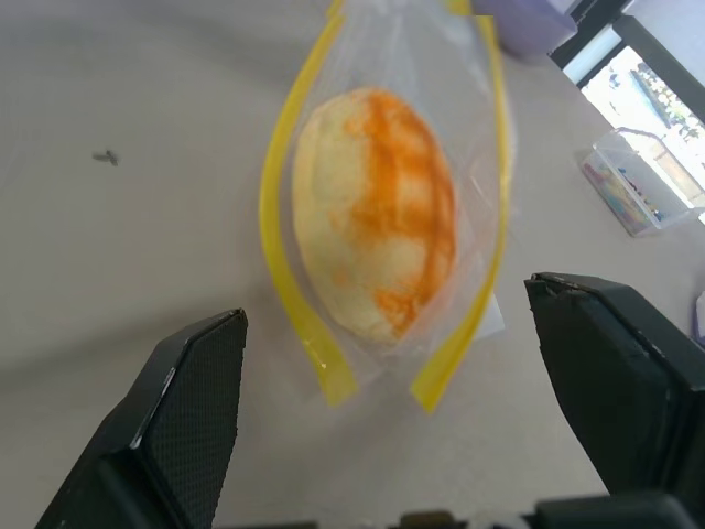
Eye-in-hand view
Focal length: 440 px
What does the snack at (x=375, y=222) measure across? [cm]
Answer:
5.8 centimeters.
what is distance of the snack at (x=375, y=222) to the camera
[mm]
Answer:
140 millimeters.
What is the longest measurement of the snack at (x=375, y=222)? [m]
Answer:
0.091 meters.
